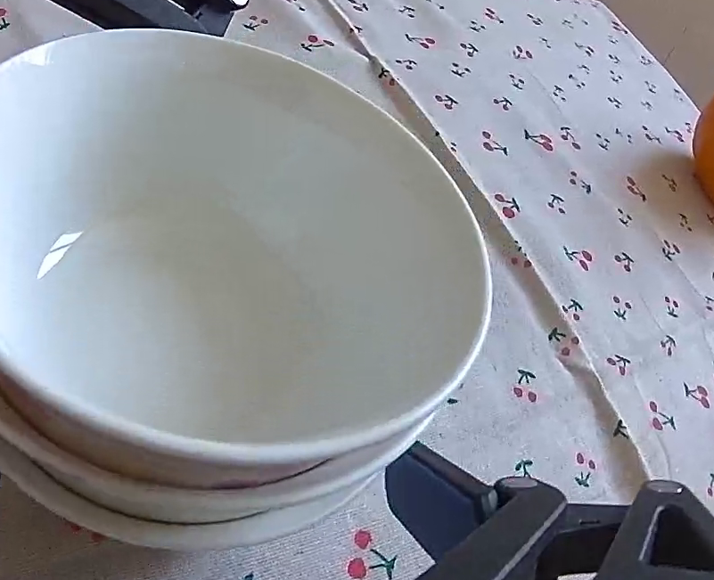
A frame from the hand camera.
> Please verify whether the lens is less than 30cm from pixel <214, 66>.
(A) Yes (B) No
(A)
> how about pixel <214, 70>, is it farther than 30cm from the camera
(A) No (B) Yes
(A)
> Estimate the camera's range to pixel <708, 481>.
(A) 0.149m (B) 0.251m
(B)
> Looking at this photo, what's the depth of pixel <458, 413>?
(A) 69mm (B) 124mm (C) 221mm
(C)
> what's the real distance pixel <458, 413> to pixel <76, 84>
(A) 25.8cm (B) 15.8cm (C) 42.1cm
(B)
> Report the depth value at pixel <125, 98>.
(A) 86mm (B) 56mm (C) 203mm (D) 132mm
(D)
